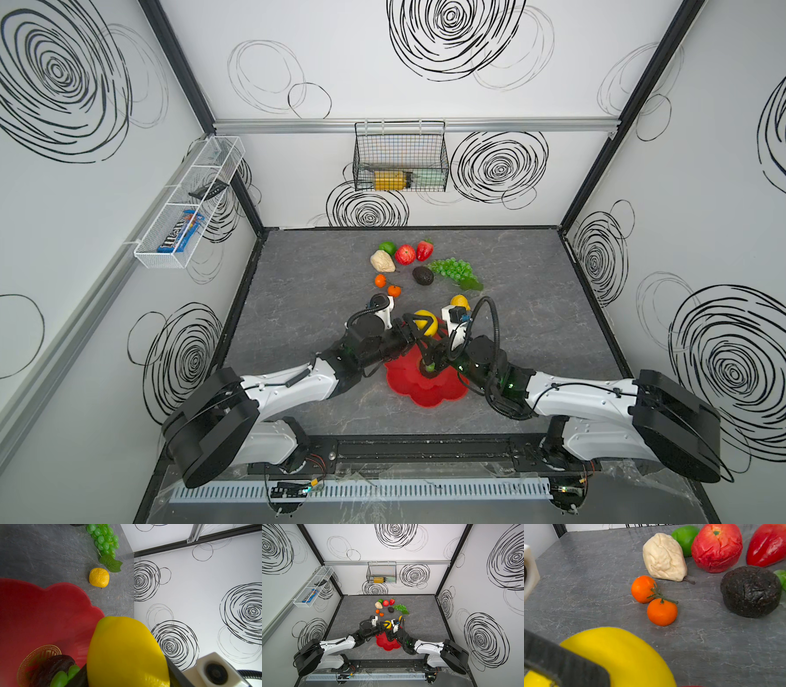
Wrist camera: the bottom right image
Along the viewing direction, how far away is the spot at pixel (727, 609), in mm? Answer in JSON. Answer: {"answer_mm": 358}
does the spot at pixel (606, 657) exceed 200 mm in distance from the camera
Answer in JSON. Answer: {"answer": false}
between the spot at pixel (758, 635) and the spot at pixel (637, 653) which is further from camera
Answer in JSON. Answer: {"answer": "spot at pixel (758, 635)"}
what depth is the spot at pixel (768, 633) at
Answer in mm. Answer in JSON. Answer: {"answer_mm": 320}
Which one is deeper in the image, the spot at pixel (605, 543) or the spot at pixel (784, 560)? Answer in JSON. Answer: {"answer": "spot at pixel (605, 543)"}
